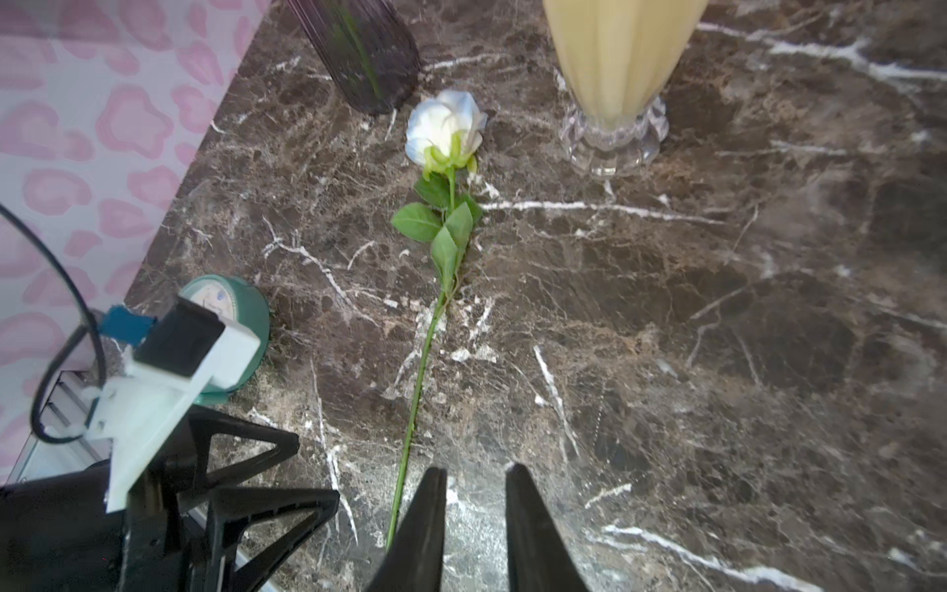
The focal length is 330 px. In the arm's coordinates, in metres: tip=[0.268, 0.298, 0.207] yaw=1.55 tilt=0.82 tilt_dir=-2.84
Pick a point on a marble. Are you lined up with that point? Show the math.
Marble: pixel (702, 356)
Spot straight below the gripper: (546, 436)
Offset right in the image ~ 0.118 m
Offset up in the image ~ 0.056 m
Image right, in the arm's axes = (cos(yaw), sin(yaw)) = (cos(1.55), sin(1.55)) = (0.021, 1.000)
Image up, in the arm's axes = (-sin(yaw), cos(yaw)) = (-1.000, 0.021)
Move = offset right * image right + offset up * image up = 0.118 * (0.021, 1.000) + 0.056 * (-1.000, 0.021) = (-0.054, 0.119) m
Target = tip + move = (0.268, 0.298) + (-0.054, 0.119) = (0.214, 0.417) m
Length of the move = sqrt((-0.054)**2 + 0.119**2) = 0.131 m
Lined up (within 0.02 m)? 0.131 >= 0.02, so no
